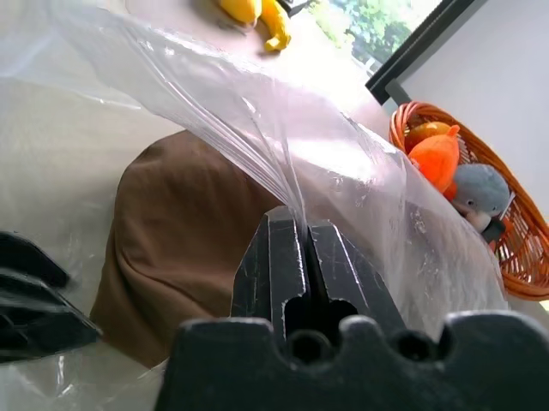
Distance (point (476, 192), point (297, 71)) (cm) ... 25.0
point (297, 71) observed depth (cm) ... 42.3
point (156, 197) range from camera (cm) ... 19.0
